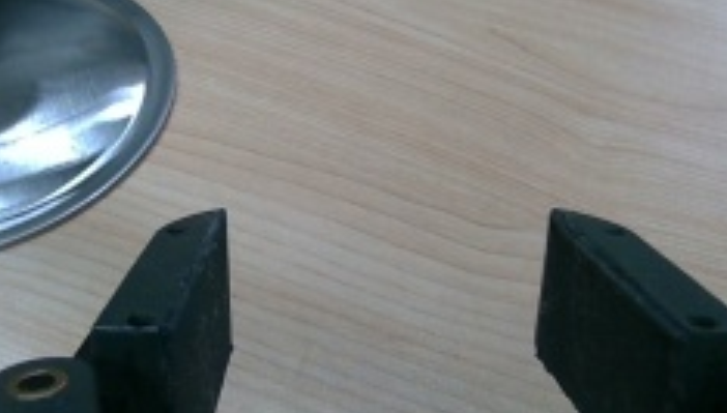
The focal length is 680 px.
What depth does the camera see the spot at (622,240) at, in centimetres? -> 9.3
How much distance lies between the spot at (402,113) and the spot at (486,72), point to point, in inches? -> 1.6
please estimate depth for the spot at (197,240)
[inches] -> 3.6
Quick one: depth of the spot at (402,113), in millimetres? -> 242
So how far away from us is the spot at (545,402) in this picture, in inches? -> 7.1
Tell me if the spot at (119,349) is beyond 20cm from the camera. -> No.
